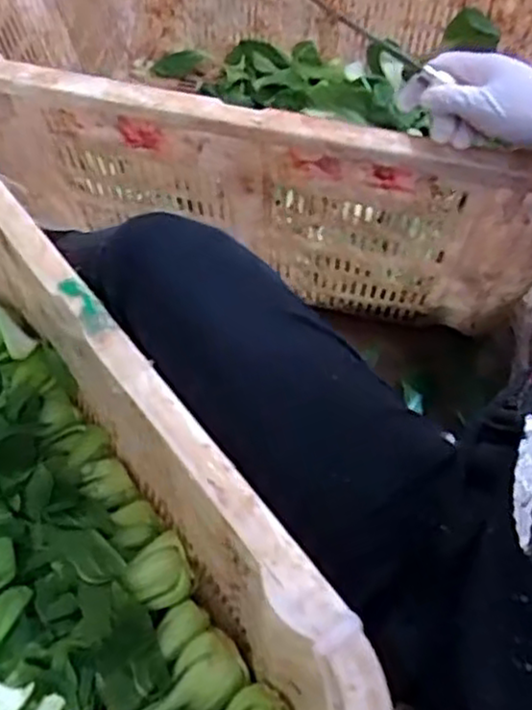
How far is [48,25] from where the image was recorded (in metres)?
0.839

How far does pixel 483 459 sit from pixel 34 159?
557 millimetres

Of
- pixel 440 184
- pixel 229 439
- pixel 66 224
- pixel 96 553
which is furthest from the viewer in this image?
pixel 66 224

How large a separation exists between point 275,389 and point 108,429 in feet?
1.103

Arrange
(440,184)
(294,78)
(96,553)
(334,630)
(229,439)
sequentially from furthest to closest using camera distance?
(294,78) → (96,553) → (440,184) → (229,439) → (334,630)

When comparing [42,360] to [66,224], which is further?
[66,224]

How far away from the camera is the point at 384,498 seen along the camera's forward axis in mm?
467

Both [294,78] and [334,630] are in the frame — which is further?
[294,78]

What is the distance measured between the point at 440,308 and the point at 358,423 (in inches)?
14.53

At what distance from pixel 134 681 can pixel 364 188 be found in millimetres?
486

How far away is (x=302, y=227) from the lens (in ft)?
2.361

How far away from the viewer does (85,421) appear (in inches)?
31.85

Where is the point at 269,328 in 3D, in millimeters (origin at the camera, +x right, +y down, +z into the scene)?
(2, -20, 499)

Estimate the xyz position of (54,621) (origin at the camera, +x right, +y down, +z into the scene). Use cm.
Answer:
(-19.5, 24.1, 69.9)

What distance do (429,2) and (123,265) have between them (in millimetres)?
664

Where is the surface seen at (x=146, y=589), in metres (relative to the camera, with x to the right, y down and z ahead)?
(-0.111, 0.214, 0.703)

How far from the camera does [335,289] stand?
2.695ft

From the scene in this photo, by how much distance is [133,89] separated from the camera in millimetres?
571

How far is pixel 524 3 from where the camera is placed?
2.887ft

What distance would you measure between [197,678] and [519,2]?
84.8 centimetres

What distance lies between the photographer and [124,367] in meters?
0.471

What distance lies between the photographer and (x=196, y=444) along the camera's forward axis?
17.78 inches

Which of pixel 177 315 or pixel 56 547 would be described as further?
pixel 56 547
